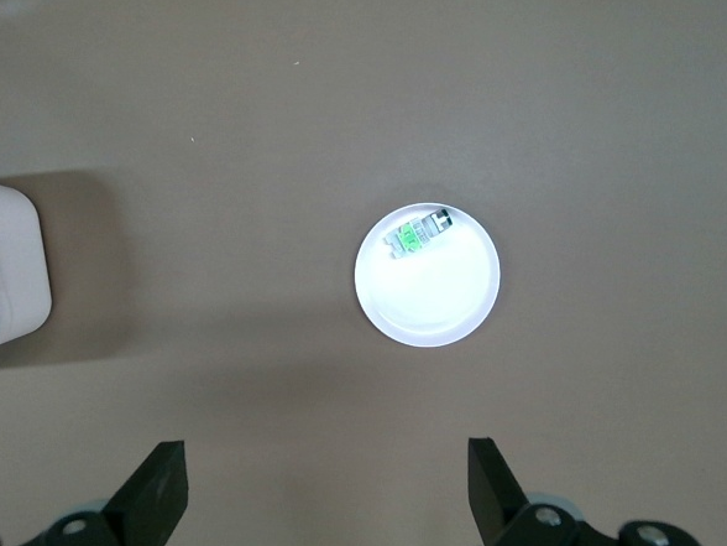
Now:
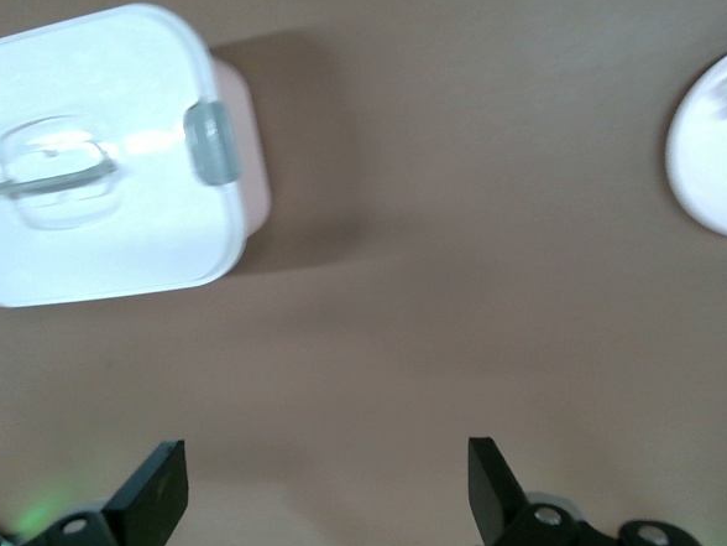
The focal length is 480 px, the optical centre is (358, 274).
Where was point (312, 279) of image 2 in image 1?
[88, 371]
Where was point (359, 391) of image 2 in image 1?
[127, 473]
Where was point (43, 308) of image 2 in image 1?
out of view
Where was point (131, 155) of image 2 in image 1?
out of view
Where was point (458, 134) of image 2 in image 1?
[207, 258]
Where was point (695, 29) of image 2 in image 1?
[367, 197]
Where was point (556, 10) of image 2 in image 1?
[275, 175]
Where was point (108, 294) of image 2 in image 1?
out of view
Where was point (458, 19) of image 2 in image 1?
[206, 174]
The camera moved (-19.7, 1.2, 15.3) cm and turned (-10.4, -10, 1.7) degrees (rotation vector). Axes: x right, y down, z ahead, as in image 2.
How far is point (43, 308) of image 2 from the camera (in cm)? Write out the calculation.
In image 1: out of view, so can't triangulate
Depth by eye: about 67.2 cm
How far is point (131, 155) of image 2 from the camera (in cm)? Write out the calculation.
In image 1: out of view, so can't triangulate
Depth by eye: about 41.3 cm
